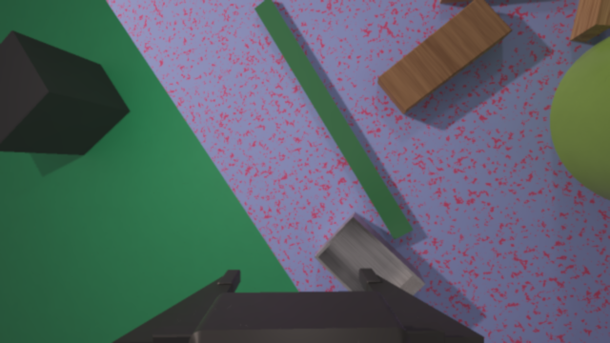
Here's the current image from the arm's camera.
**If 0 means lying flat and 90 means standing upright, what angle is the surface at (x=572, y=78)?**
88 deg

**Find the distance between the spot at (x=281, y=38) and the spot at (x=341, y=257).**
19.9 centimetres

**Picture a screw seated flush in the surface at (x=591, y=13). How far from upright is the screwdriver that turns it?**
90 deg

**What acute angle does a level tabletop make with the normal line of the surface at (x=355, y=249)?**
90 deg

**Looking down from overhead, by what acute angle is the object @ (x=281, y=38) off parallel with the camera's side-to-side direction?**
59 deg

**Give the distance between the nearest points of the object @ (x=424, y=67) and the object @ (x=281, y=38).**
3.8 centimetres

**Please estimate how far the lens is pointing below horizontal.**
77 deg

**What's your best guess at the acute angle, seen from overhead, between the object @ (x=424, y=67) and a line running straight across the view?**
37 deg

